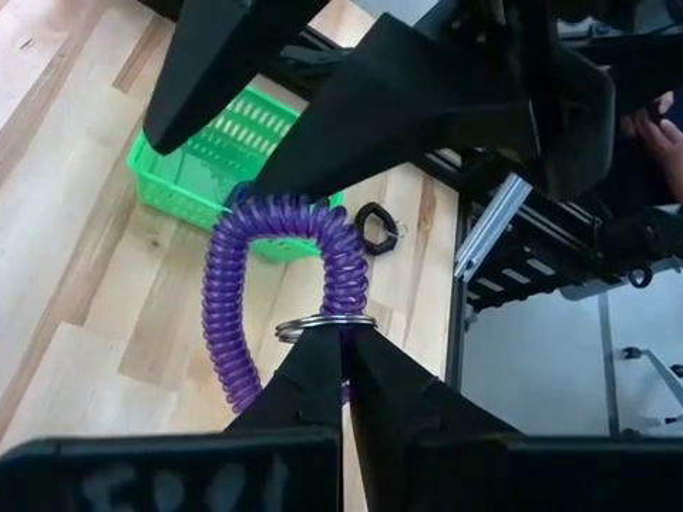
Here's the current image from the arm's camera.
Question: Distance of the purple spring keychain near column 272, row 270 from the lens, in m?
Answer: About 0.374 m.

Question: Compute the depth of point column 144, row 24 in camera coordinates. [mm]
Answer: Looks like 383 mm.

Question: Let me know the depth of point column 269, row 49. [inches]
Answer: Around 3.6 in.

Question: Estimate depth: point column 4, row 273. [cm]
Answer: 26.8 cm.

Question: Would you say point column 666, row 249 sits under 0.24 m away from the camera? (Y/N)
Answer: N

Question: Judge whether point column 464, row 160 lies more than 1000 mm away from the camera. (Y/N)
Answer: N

